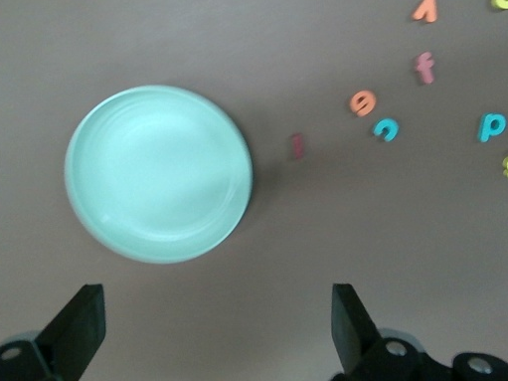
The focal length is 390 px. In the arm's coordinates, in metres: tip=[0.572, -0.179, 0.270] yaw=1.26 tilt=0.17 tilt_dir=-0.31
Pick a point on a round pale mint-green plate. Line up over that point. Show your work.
Round pale mint-green plate: pixel (157, 171)
Where the gripper would land: (233, 144)
Error right in the image ≈ -0.086 m
Error up in the image ≈ -0.034 m
Image right, in the arm's axes = (cos(yaw), sin(yaw)) = (cos(1.26), sin(1.26)) = (0.306, 0.952)
Image up, in the arm's axes = (-sin(yaw), cos(yaw)) = (-0.952, 0.306)
Move = error right · image right + error up · image up = -0.086 · (0.306, 0.952) + (-0.034) · (-0.952, 0.306) = (0.006, -0.092) m
Goal = tip + move = (0.572, -0.179) + (0.006, -0.092) = (0.578, -0.271) m
Length of the move = √(0.006² + (-0.092)²) = 0.092 m
Lined up before moving (within 0.02 m)? 0.092 ≥ 0.02, so no
